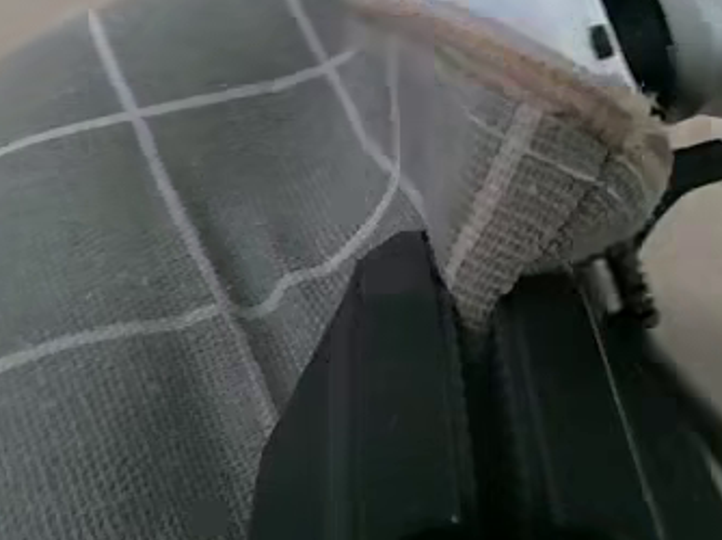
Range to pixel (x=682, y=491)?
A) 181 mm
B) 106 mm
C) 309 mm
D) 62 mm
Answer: D)
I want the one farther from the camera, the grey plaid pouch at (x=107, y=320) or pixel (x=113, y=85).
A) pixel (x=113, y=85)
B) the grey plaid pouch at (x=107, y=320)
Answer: A)
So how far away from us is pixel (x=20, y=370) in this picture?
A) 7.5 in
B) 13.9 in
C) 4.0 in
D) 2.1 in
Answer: C)
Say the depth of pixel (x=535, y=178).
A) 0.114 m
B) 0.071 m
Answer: B)
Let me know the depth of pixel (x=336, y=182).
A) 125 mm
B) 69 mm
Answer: A)
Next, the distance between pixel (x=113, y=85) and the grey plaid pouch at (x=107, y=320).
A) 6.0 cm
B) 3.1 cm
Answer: A)
